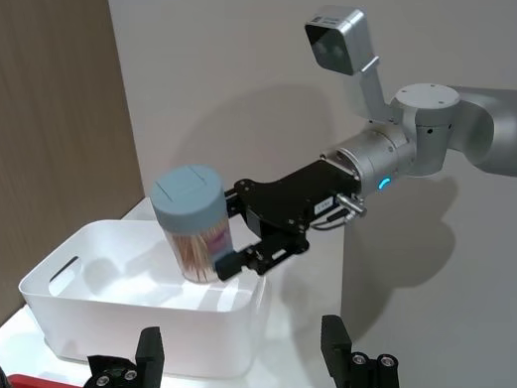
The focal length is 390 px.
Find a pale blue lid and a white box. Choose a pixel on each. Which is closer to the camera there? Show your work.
Pale blue lid: pixel (188, 198), depth ≈ 27.9 cm
White box: pixel (112, 283), depth ≈ 64.6 cm
Comparison: 27.9 < 64.6
Closer to the camera: pale blue lid
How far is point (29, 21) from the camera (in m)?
0.614
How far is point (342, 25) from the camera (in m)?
0.267
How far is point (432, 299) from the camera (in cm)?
90.6
